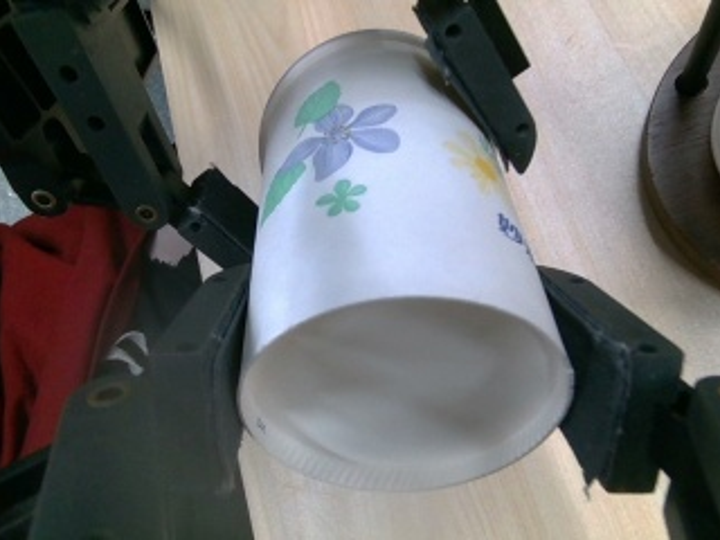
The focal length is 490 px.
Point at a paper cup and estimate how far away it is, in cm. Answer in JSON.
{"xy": [406, 381], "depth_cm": 7.0}
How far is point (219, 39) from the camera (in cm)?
25.0
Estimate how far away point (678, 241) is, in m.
0.15
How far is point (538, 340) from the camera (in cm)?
6.4
